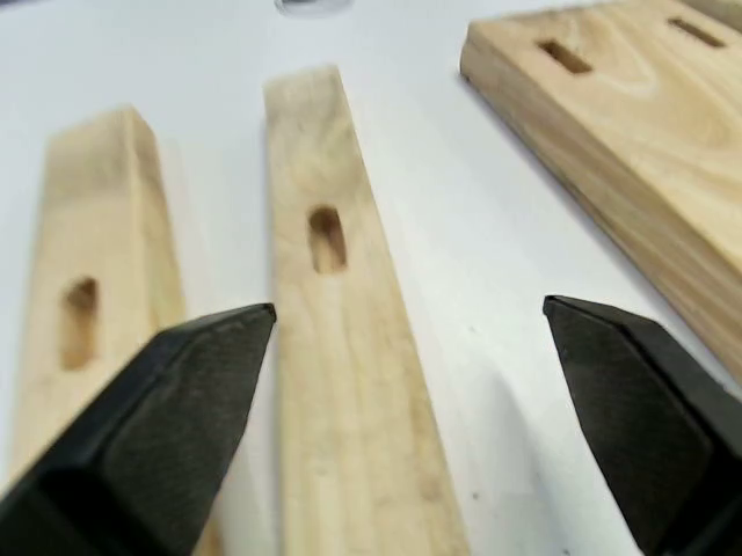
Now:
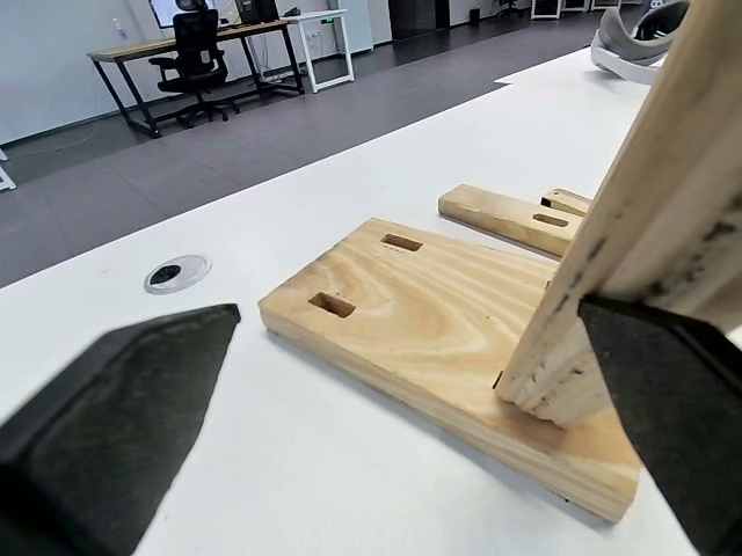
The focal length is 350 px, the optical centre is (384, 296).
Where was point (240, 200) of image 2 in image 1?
out of view
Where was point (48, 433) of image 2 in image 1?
on the gripper
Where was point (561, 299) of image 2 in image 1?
moved
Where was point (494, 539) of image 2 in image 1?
out of view
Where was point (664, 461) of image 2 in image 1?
on the gripper
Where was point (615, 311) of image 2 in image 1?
on the gripper
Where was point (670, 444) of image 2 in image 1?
on the gripper
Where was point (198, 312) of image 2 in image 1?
on the gripper
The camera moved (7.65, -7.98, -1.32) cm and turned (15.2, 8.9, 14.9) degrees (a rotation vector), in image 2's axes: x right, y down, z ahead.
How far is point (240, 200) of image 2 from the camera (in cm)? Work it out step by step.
In image 1: out of view, so can't triangulate
Estimated depth ≈ 41.4 cm
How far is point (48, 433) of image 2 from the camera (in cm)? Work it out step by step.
In image 1: it moves with the camera, so can't triangulate
Estimated depth ≈ 4.5 cm
